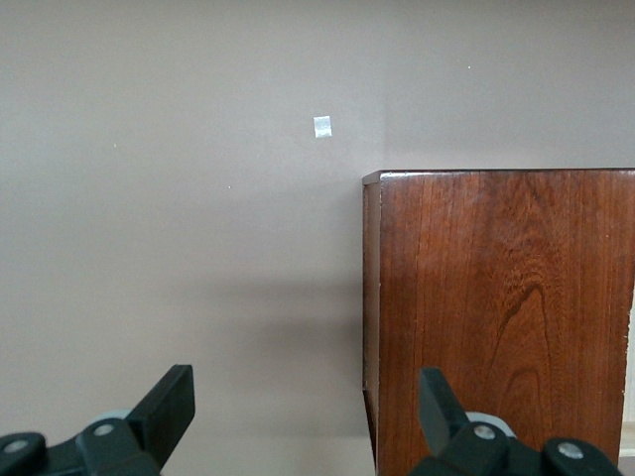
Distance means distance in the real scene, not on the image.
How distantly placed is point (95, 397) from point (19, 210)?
0.32 meters

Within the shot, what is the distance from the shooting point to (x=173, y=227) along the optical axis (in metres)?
0.59

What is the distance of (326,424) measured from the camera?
62.8 cm

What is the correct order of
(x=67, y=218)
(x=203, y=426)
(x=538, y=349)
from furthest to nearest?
(x=203, y=426)
(x=67, y=218)
(x=538, y=349)

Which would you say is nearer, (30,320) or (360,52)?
(360,52)

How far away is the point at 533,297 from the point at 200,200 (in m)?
0.46

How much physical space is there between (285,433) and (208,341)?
199mm

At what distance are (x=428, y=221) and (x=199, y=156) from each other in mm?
362

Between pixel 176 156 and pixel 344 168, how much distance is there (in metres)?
0.25

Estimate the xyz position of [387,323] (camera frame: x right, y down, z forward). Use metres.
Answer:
(0.068, 0.082, 0.389)

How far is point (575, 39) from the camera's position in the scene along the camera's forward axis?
539 millimetres

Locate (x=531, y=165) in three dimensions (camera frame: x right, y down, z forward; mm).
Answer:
(311, -114, 564)

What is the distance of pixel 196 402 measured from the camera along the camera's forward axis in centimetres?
62.6

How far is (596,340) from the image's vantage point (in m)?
0.39

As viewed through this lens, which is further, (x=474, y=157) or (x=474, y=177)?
(x=474, y=157)

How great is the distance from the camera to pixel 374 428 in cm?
43.4

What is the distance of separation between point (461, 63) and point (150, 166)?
47.9cm

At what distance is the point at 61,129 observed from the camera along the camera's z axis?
1.863 ft

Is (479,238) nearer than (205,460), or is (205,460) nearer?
(479,238)

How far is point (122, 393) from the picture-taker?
626 mm

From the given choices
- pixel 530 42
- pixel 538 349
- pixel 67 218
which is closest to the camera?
pixel 538 349

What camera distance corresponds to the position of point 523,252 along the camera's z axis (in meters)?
0.38

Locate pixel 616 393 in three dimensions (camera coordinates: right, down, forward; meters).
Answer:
(0.307, 0.157, 0.396)
